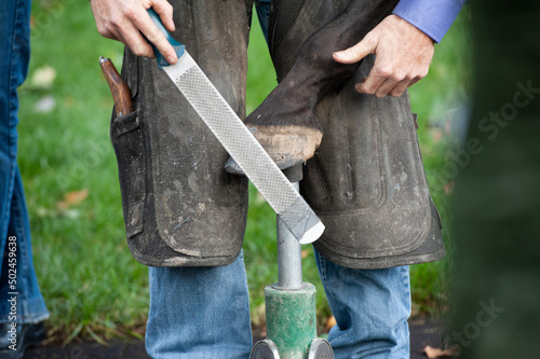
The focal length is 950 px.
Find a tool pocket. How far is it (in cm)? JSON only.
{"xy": [131, 168], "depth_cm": 162.5}
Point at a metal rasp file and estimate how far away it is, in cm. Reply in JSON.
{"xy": [239, 142], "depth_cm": 134.6}
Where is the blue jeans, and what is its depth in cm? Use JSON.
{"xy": [224, 304], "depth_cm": 167.3}
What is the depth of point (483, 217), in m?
0.83
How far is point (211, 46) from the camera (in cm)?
160.2
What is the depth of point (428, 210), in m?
1.66
